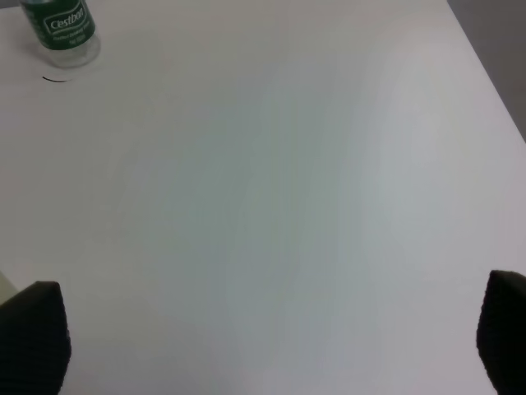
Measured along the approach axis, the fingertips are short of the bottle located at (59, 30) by 0.384 meters.
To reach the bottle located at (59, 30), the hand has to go left.
